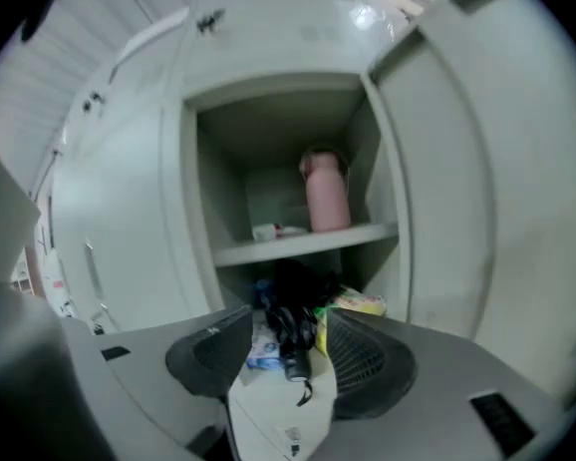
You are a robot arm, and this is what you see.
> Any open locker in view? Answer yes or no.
Yes
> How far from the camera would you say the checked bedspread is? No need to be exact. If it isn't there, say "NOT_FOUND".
NOT_FOUND
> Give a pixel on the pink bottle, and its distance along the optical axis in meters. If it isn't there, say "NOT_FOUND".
(326, 192), 0.29 m
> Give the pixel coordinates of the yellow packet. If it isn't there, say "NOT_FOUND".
(360, 302)
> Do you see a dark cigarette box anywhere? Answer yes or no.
No
